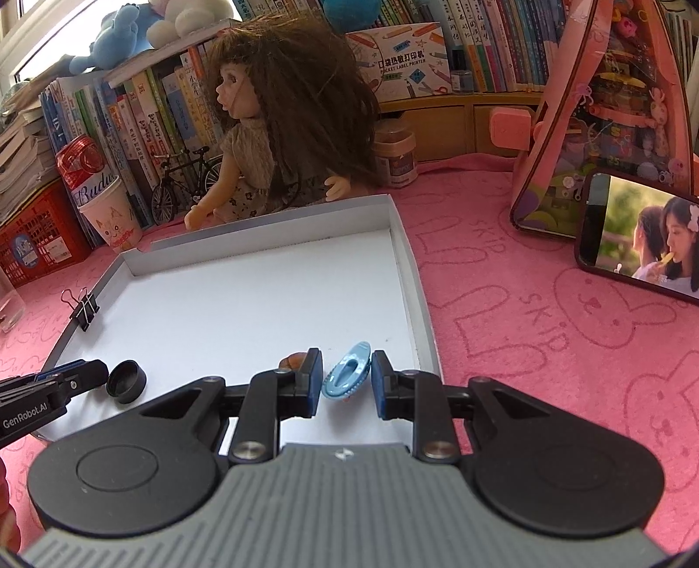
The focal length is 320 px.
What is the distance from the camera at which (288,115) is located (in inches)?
10.33

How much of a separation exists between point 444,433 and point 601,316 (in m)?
0.186

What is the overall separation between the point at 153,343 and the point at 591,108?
392mm

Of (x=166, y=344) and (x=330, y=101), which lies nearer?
(x=166, y=344)

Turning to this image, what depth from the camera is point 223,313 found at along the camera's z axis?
0.244m

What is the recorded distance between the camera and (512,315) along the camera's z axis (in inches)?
7.51

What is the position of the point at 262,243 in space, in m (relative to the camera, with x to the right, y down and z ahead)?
(-0.077, -0.032, 0.298)

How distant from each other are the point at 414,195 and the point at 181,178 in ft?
1.058

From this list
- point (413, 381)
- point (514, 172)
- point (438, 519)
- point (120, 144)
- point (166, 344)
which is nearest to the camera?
point (438, 519)

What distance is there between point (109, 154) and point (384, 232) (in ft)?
1.405

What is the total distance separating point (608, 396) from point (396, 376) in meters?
0.138

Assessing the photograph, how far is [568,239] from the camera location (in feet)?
0.769

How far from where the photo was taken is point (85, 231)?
42.9cm

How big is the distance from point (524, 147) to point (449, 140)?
146mm

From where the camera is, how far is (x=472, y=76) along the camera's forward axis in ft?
1.086

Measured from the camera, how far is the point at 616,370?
13.8 centimetres

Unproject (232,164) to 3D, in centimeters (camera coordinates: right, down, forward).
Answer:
(-12.7, -12.8, 33.5)

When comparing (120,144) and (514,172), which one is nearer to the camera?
(514,172)

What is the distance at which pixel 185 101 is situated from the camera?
14.69 inches

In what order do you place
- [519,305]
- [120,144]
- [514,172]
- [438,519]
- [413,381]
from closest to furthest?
[438,519]
[413,381]
[519,305]
[514,172]
[120,144]

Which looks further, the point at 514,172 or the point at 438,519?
the point at 514,172

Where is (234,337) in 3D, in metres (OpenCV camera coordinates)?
(-0.080, 0.042, 0.222)

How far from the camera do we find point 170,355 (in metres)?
0.217
